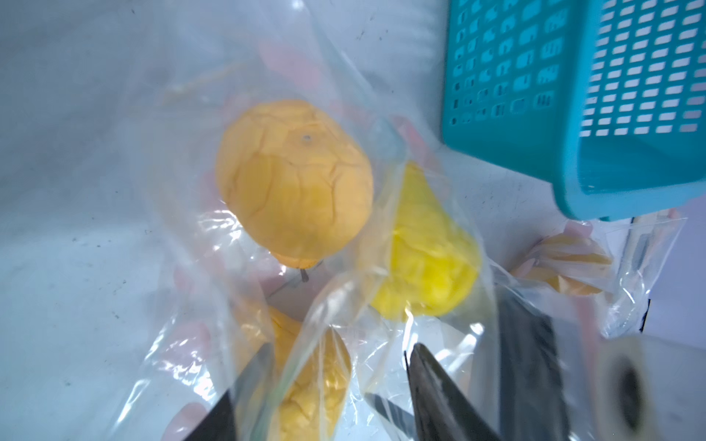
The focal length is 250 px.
Compute the depth of the spot at [70, 361] in camera coordinates. In m, please. Leave out the unit.
0.127
Compute the depth of the spot at [505, 157] in camera coordinates. In m, please. Leave out the unit.
0.145
Compute the depth of the spot at [177, 20] in camera coordinates. In m, please. Leave out the unit.
0.121
Compute the depth of the spot at [61, 212] in camera coordinates. In m, please. Leave out the unit.
0.116
Compute the depth of the spot at [99, 339] in camera coordinates. In m, please. Leave out the unit.
0.131
